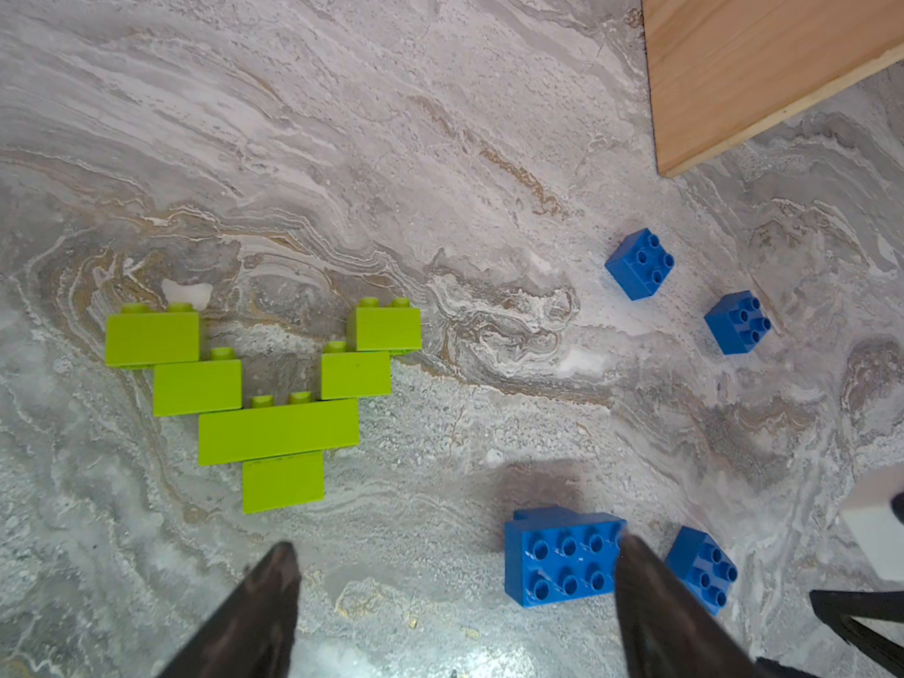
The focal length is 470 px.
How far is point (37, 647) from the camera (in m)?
0.183
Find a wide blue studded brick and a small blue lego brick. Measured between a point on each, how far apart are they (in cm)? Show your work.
Wide blue studded brick: pixel (564, 547), depth ≈ 23.0 cm
Small blue lego brick: pixel (638, 263), depth ≈ 30.1 cm
Offset across the image ≈ 14.9 cm
Depth offset = 30.1 − 23.0 = 7.1 cm
Straight-line distance = √(offset across the image² + depth offset²) = √(14.9² + 7.1²) = 16.5 cm
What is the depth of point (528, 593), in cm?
22.0
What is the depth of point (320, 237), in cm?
25.1
